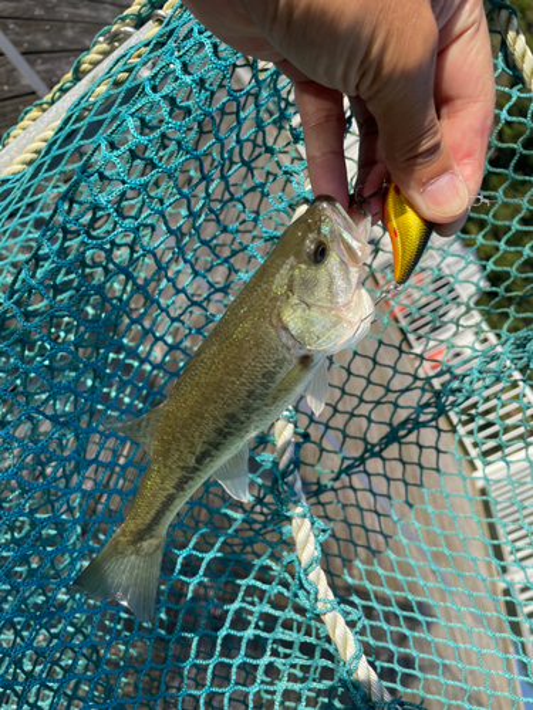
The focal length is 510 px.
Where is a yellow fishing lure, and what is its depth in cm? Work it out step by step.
Pixel: (404, 233)
Endpoints: (392, 181), (404, 283)
Span in the image = √((404 - 392)² + (283 - 181)²) = 103 px
Physical span ≈ 4.3 cm
Distance = focal length × physical span / span in the image = 510 × 4.3 / 103 = 21.3 cm
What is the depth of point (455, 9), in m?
0.231
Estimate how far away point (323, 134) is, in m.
0.250
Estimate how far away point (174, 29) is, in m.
0.269
